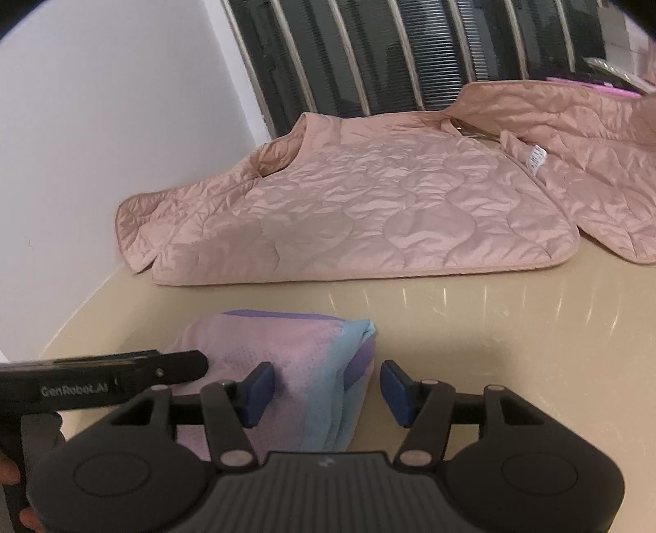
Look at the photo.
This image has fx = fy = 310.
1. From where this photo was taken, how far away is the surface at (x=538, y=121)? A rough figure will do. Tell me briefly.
The surface at (x=538, y=121) sits 0.36 m from the camera.
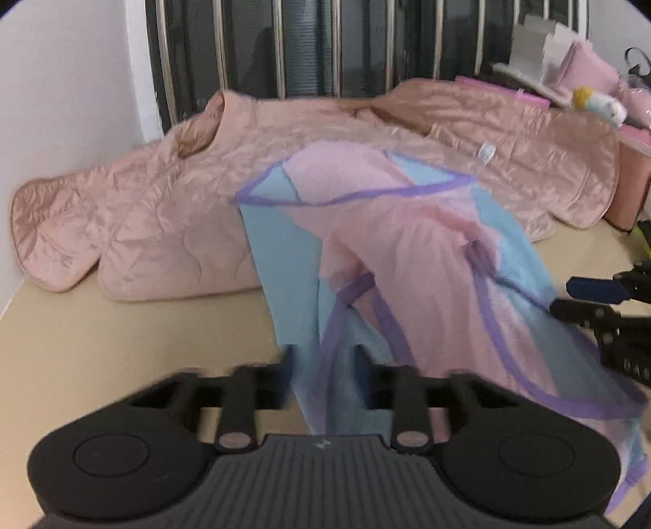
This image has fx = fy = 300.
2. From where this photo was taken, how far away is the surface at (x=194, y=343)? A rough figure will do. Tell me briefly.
The surface at (x=194, y=343) sits 0.20 m from the camera.
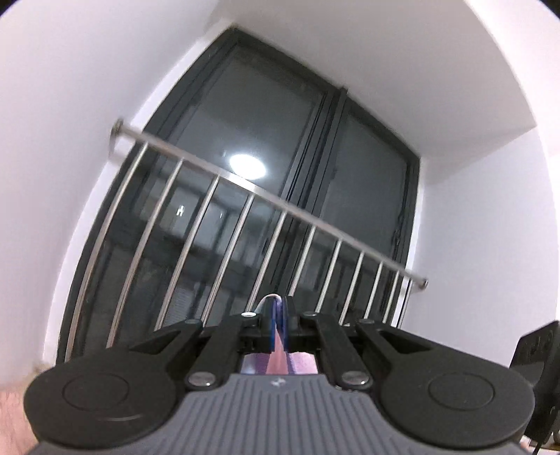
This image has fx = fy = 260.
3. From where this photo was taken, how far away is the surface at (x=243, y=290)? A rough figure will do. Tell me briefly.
The surface at (x=243, y=290) sits 0.92 m from the camera.
